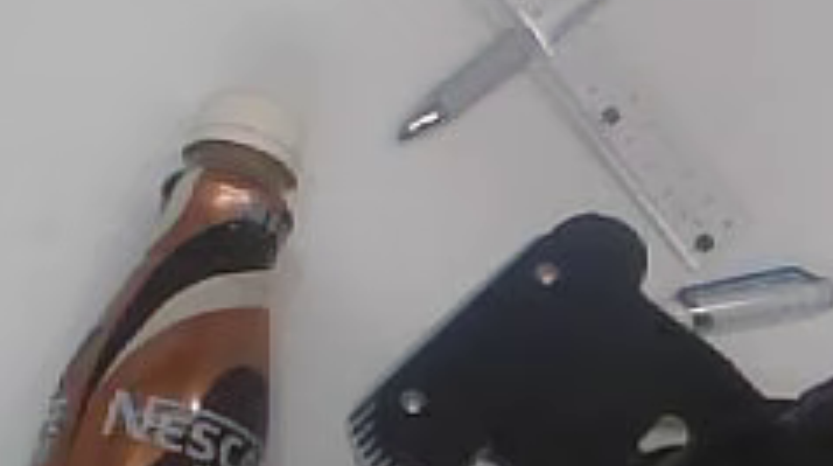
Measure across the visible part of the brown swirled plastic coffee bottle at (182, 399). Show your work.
Actual size ≈ 5.3 cm
Edges: (66, 369), (266, 422)
Size in pixels = √((266 − 66)² + (422 − 369)²) = 207 px
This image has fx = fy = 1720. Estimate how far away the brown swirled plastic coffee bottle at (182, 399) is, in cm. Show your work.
Distance from the camera = focal length × actual size / size in pixels = 1720 × 5.3 / 207 = 44.0 cm
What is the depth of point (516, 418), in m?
0.368
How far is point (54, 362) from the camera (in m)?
0.485
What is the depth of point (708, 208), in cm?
54.8
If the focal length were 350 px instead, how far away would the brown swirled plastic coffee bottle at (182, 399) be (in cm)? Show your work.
Distance from the camera = focal length × actual size / size in pixels = 350 × 5.3 / 207 = 9.0 cm
